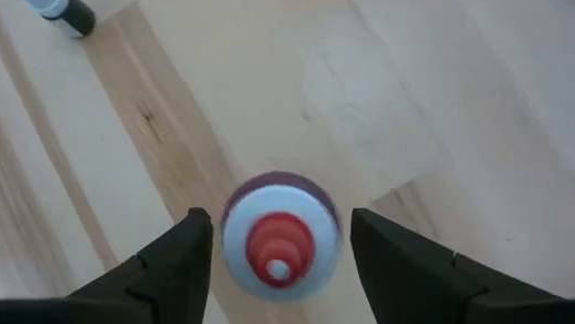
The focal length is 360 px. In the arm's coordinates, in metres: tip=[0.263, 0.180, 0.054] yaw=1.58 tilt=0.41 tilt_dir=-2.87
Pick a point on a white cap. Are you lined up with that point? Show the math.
White cap: pixel (278, 239)
Spot straight below the gripper: (283, 220)
Gap right in the picture ≈ 0.000 m
Gap up in the picture ≈ 0.000 m
Picture right, in the arm's axes = (cos(yaw), sin(yaw)) = (cos(1.58), sin(1.58)) = (-0.009, 1.000)
Picture up, in the arm's axes = (-sin(yaw), cos(yaw)) = (-1.000, -0.009)
Move = gap right × picture right + gap up × picture up = 0.000 × (-0.009, 1.000) + 0.000 × (-1.000, -0.009) = (0.000, 0.000) m
New position = tip + move = (0.263, 0.180) + (0.000, 0.000) = (0.263, 0.180) m
Distance to move = √(0.000² + 0.000²) = 0.000 m
Lined up (within 0.02 m)? 0.000 < 0.02, so yes
